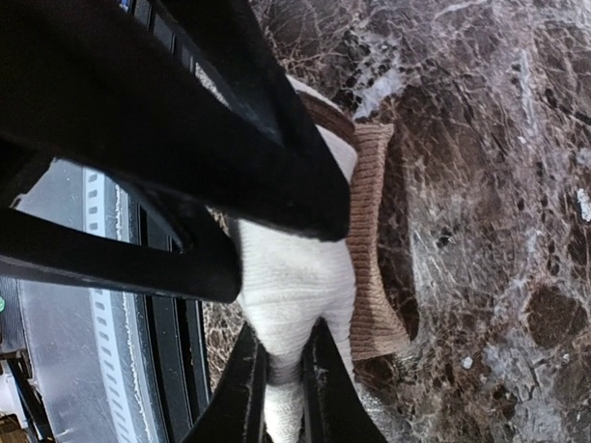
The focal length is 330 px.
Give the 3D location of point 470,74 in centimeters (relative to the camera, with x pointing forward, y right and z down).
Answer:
(7.5, 4.8, -3.9)

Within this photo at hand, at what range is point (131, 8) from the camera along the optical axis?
0.571ft

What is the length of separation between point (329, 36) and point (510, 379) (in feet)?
0.39

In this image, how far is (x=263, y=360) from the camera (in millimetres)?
64

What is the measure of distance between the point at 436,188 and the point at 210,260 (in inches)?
2.36

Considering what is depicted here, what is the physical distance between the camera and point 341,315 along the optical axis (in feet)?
0.26

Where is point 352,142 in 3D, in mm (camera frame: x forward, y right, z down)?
(86, 16, -21)

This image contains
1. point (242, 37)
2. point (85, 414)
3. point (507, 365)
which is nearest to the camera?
point (242, 37)

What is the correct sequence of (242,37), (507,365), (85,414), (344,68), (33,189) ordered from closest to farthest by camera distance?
(242,37) → (507,365) → (344,68) → (85,414) → (33,189)

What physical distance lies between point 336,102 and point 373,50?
20 mm

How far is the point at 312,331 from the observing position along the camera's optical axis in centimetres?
7.1

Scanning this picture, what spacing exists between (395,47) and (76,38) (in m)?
0.09

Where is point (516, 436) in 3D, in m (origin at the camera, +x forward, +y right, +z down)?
(0.067, 0.064, 0.061)

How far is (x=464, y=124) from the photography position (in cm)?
7.7

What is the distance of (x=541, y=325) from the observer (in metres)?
0.07

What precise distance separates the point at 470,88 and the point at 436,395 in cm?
8.6

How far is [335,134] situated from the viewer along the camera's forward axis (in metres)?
0.08

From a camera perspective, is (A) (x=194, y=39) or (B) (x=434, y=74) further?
(B) (x=434, y=74)

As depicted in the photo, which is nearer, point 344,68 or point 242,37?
point 242,37

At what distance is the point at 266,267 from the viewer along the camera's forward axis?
2.86 inches

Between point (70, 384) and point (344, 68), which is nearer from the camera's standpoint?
point (344, 68)

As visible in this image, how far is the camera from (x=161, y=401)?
16.2cm

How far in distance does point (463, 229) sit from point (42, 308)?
1.400 ft
